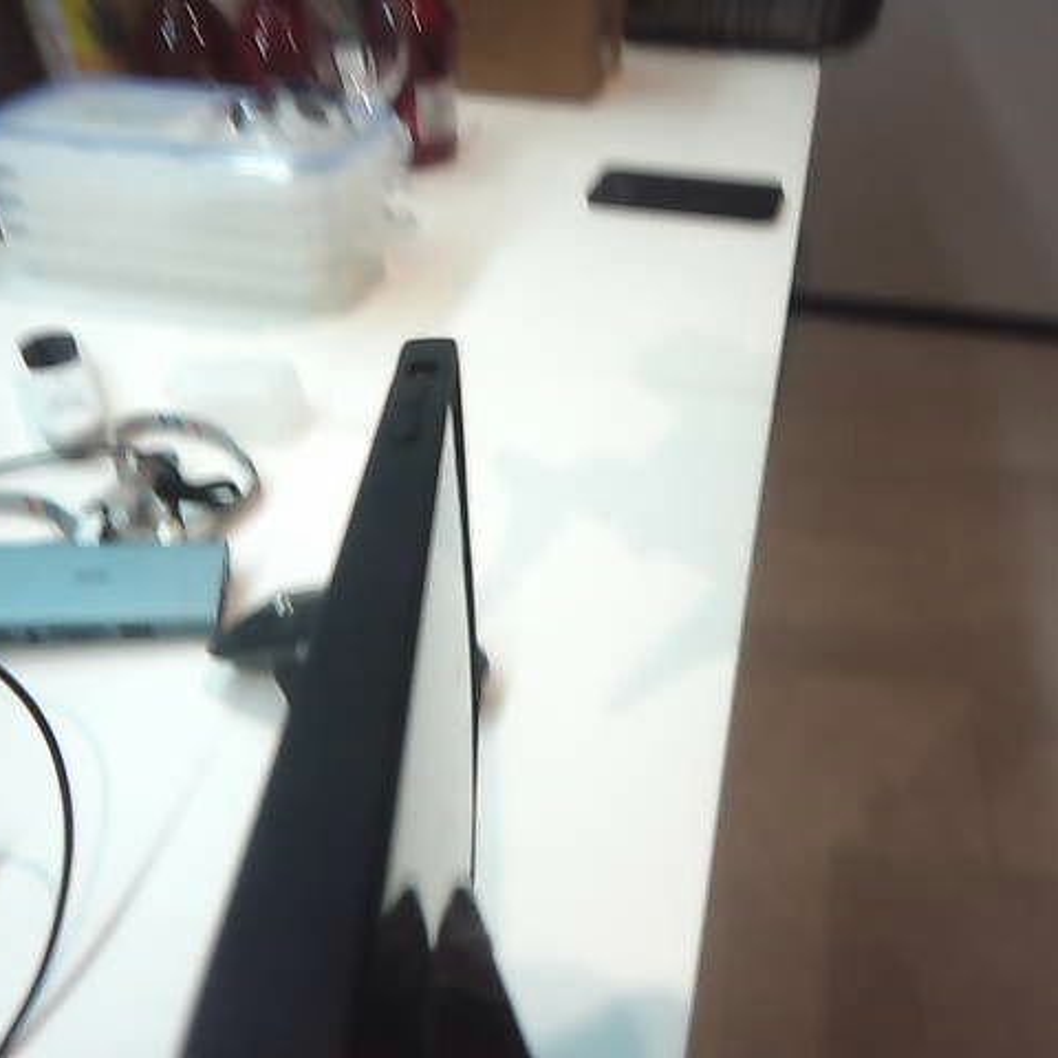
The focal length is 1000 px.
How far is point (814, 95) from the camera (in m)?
1.149
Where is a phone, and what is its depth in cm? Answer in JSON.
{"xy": [633, 188], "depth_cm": 90.0}
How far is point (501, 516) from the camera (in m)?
0.546
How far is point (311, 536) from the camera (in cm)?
53.3
